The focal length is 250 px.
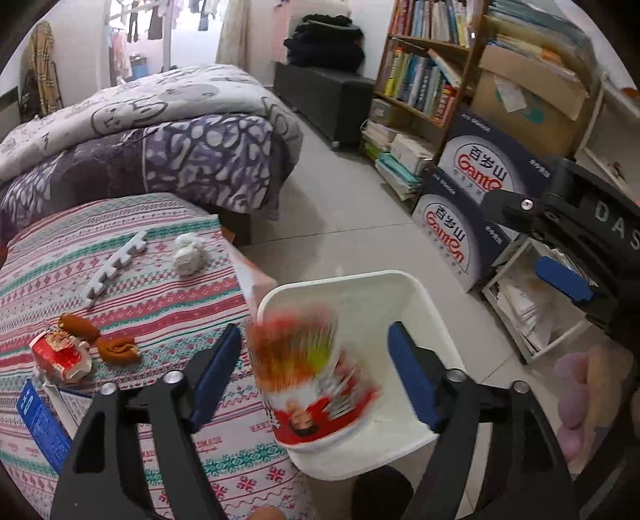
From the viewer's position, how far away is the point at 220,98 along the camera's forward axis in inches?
16.73

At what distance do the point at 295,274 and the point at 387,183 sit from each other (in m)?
0.677

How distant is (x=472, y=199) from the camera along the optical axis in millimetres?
608

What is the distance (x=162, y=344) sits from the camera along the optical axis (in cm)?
21.6

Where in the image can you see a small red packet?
(60,356)

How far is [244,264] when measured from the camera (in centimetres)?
31.9

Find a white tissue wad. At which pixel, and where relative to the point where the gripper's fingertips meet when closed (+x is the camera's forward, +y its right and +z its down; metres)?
[188, 256], offset (0.135, -0.150, -0.045)

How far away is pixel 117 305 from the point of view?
0.230 meters

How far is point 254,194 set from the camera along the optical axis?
47.0 cm

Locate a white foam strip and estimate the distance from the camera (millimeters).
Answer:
(116,264), 251 millimeters

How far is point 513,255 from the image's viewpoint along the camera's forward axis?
53.8 cm

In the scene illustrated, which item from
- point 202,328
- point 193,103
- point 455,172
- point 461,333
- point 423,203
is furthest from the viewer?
point 423,203

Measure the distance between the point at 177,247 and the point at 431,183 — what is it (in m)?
0.785

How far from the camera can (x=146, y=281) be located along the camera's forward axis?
259 mm

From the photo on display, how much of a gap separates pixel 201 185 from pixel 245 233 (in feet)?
0.734

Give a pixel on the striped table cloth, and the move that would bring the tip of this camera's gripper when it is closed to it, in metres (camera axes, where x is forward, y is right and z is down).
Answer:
(160, 312), offset (0.109, -0.177, 0.020)

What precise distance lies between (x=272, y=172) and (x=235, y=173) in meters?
0.104

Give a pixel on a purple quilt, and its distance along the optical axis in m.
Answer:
(180, 160), 0.396 m

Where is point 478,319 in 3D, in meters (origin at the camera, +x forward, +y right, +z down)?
(0.628, 0.505, 0.166)

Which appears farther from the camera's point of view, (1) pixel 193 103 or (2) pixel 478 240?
(2) pixel 478 240

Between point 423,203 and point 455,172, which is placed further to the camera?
point 423,203

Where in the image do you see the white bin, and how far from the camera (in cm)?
(340,280), 30.8 cm

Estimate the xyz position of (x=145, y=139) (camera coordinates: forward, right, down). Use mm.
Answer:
(361, -342, -254)
